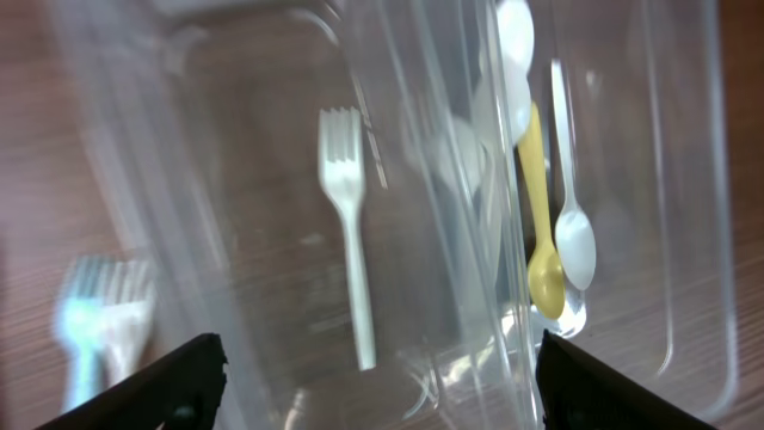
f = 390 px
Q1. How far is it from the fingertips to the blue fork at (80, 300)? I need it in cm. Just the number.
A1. 20.6

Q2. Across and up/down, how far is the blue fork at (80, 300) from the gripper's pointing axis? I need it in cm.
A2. left 16.8 / down 6.4

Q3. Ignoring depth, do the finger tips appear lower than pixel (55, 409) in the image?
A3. no

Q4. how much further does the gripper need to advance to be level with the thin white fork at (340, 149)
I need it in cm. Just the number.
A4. 17.8

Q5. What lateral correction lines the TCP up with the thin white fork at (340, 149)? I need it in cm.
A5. left 2.7

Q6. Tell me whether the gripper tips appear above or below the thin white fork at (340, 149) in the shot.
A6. below

